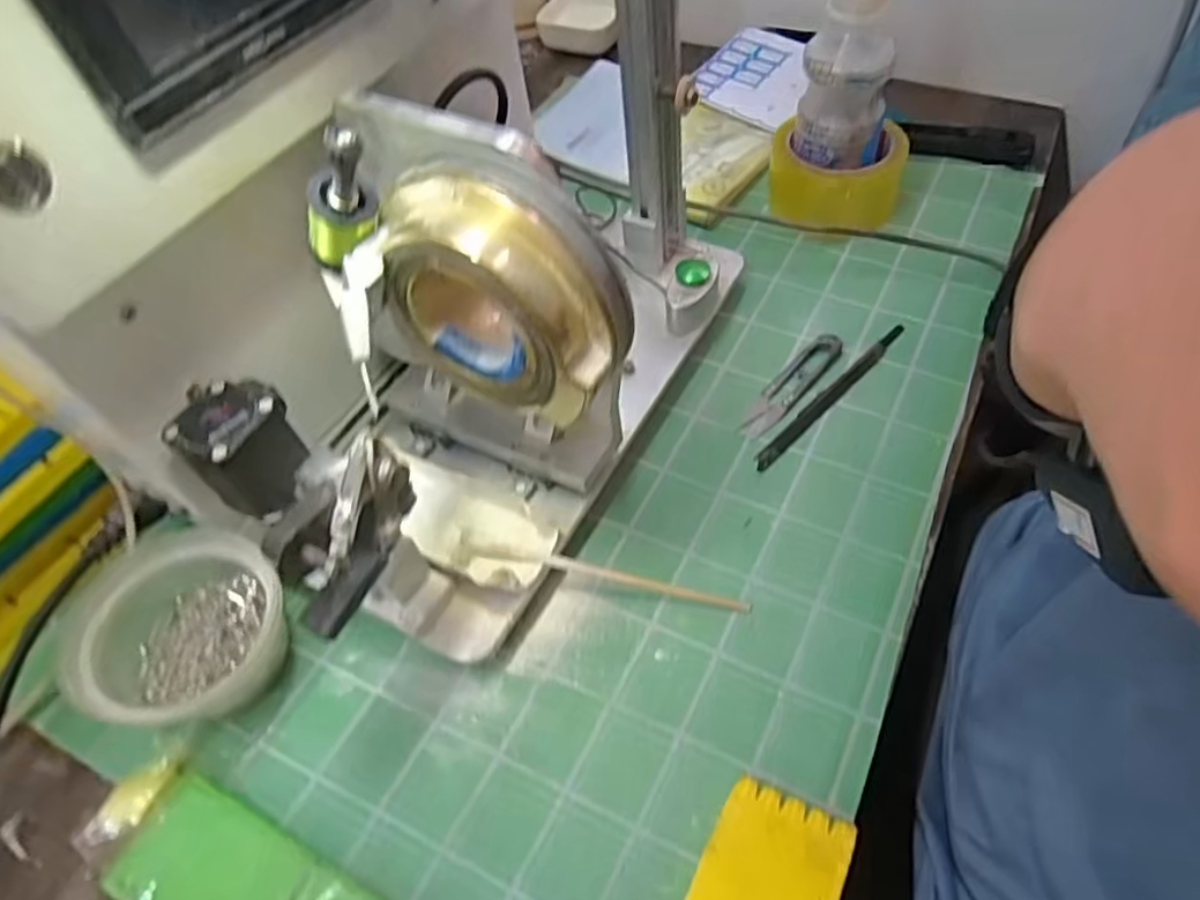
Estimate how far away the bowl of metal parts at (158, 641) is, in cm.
37.7
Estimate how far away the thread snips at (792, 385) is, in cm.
48.4
